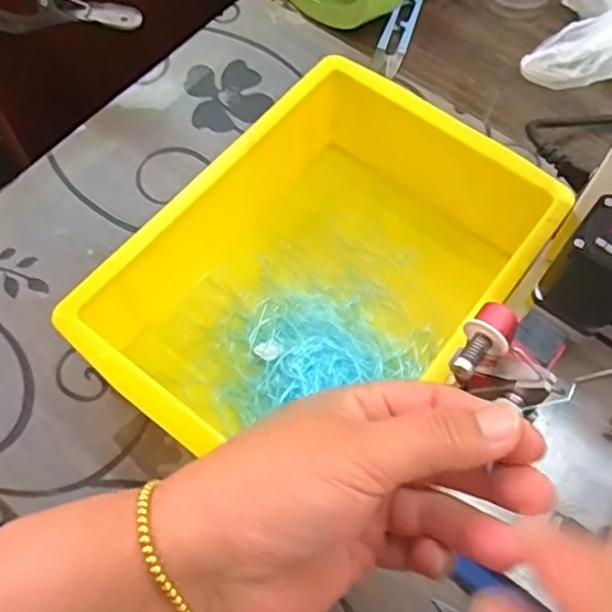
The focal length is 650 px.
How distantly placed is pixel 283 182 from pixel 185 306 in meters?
0.103

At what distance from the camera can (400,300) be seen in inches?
16.49

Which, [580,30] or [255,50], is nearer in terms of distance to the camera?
[580,30]

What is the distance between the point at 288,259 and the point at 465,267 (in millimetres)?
116

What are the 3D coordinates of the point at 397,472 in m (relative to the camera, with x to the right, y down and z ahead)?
(0.030, 0.055, 0.217)

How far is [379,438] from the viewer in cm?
22.2

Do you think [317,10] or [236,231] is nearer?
[236,231]

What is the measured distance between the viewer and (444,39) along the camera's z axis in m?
0.530

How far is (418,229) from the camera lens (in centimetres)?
44.1

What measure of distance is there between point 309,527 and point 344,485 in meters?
0.017

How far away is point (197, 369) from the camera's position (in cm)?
40.3

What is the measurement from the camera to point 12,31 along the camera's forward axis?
47.4cm

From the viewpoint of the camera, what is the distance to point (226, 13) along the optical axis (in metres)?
0.535

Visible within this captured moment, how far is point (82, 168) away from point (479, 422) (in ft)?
1.150

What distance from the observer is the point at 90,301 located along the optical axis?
344mm

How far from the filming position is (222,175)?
38.3 cm

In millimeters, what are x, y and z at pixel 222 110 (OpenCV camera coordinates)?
(-63, -147, 492)

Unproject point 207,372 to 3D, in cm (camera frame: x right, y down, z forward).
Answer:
(-6.0, 4.0, 40.2)

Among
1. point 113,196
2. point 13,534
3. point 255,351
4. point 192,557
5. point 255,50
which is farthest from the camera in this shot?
point 255,50

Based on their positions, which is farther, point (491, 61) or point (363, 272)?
point (491, 61)

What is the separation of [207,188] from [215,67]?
0.171m

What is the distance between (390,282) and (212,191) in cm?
12.9

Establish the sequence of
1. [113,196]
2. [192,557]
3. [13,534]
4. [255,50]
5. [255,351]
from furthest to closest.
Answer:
1. [255,50]
2. [113,196]
3. [255,351]
4. [13,534]
5. [192,557]
